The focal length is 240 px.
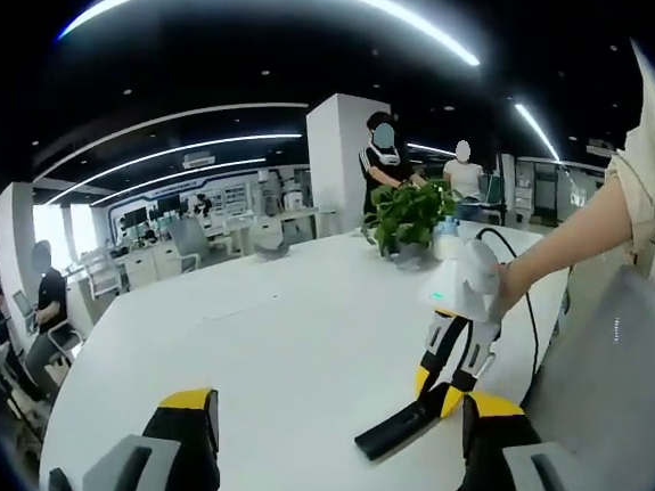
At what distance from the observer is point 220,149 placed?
444.6 centimetres

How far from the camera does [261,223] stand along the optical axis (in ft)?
9.38

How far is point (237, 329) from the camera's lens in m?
0.49

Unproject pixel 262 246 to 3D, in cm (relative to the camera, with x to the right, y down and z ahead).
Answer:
(-29.2, 0.1, 105.7)

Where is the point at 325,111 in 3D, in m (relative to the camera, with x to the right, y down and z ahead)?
(-0.064, -2.012, 3.182)

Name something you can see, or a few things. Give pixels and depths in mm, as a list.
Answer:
- potted plant [408,223]: 806 mm

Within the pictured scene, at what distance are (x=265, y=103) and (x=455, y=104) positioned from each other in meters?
3.10

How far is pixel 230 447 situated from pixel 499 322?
0.35 meters

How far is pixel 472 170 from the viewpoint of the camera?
6.532ft

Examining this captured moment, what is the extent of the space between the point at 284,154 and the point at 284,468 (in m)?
5.23

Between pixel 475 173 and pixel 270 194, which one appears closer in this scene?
pixel 475 173

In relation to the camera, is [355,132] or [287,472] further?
[355,132]

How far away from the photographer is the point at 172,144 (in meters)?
3.73

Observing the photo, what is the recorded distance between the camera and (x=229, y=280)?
0.83 metres

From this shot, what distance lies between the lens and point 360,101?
118.14 inches

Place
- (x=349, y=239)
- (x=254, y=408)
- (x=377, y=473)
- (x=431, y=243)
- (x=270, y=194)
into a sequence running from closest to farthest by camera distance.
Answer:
(x=377, y=473), (x=254, y=408), (x=431, y=243), (x=349, y=239), (x=270, y=194)

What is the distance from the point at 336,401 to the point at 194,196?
522.1 cm

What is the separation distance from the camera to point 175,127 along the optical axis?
10.793 ft
